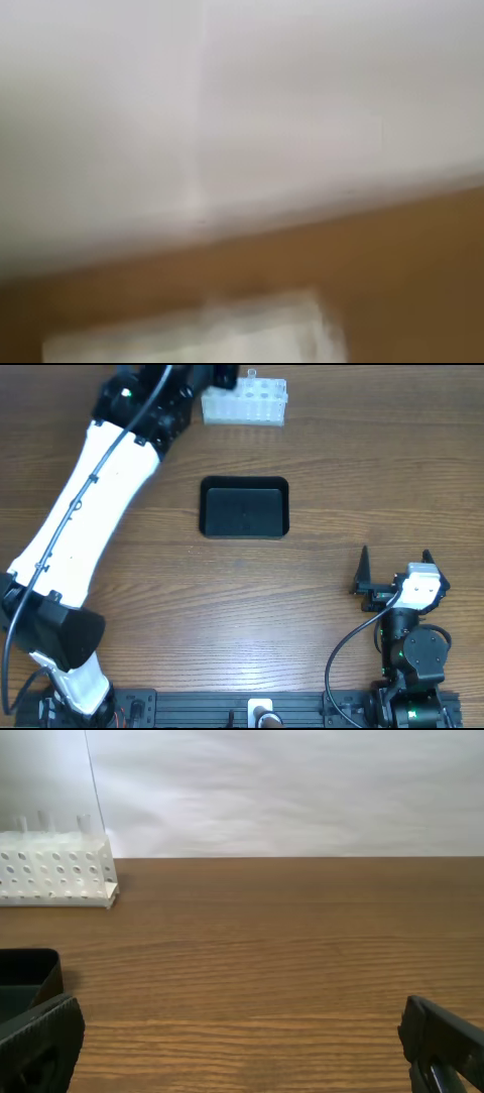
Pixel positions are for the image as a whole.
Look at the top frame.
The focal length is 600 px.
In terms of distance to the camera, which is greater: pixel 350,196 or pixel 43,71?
pixel 350,196
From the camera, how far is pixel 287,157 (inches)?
around 20.0 inches
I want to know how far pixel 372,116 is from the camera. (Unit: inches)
around 19.5 inches
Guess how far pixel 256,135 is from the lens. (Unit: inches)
around 18.5 inches
